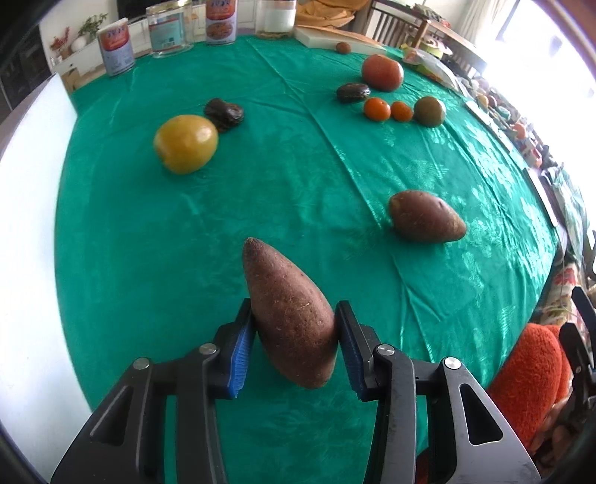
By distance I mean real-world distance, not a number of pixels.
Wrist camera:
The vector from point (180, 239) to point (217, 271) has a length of 0.037 meters.
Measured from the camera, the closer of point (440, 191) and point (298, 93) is point (440, 191).
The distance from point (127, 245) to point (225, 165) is 0.102 meters.
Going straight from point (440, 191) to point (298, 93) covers 0.203 meters.
